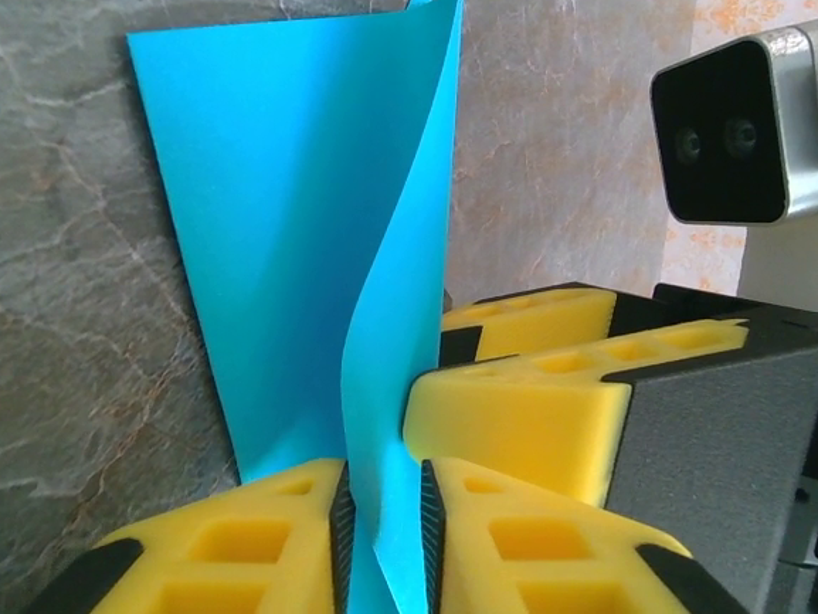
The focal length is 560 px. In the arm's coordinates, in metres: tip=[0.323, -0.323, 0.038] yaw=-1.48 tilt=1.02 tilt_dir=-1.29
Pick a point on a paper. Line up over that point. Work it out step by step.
Paper: pixel (304, 132)
Where the gripper would land: (298, 447)
Offset right in the picture ≈ 0.006 m
Offset up in the picture ≈ 0.057 m
Picture right, in the arm's axes = (cos(yaw), sin(yaw)) = (cos(-1.48), sin(-1.48)) = (0.091, -0.996)
Picture up, in the arm's axes = (-sin(yaw), cos(yaw)) = (0.996, 0.091)
Move = offset right × picture right + offset up × picture up = 0.006 × (0.091, -0.996) + 0.057 × (0.996, 0.091) = (0.057, -0.001) m
Goal = tip + move = (0.323, -0.323) + (0.057, -0.001) = (0.380, -0.324) m
Distance to move = √(0.057² + (-0.001)²) = 0.057 m
Lined up already (within 0.02 m)? 0.057 ≥ 0.02, so no
